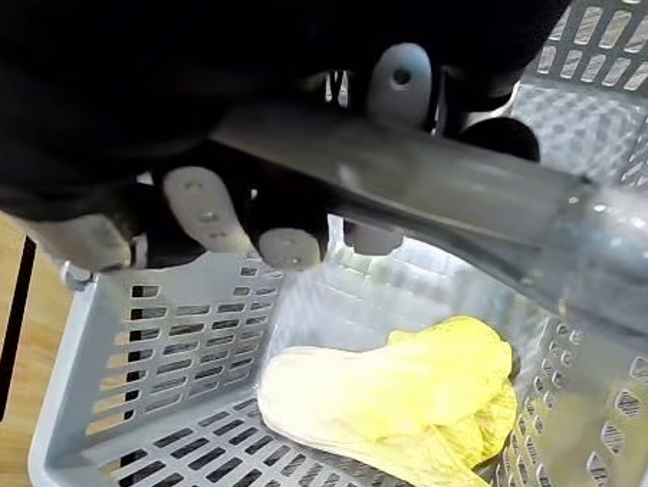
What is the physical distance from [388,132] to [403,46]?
12 mm

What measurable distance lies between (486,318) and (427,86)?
0.294 m

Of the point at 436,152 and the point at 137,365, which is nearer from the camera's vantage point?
the point at 436,152

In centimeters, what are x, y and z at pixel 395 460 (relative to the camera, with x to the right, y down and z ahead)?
(5.0, 15.1, 29.8)

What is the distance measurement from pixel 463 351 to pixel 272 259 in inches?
10.19

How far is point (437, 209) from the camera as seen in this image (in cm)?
6.7

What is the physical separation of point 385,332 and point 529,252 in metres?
0.303

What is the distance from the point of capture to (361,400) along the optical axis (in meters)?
0.316

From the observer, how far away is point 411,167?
6.8 cm

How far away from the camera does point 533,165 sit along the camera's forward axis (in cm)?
6.5

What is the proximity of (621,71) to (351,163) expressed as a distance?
30.6 cm

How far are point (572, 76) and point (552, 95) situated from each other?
0.017 m

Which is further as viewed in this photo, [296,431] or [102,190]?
[296,431]

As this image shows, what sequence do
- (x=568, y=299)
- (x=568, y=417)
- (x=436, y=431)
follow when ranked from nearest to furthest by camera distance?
(x=568, y=299)
(x=568, y=417)
(x=436, y=431)

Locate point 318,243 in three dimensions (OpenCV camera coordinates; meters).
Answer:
(-0.001, 0.000, 0.086)

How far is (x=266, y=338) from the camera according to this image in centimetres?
38.0

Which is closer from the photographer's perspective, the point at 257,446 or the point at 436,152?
the point at 436,152

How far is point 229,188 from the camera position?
8.2 cm

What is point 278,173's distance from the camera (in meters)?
0.082

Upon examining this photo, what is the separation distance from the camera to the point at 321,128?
0.072 metres

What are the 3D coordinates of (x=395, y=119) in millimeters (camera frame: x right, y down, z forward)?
(12, -21, 75)

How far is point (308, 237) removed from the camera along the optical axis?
0.277 feet

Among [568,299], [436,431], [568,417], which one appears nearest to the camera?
[568,299]
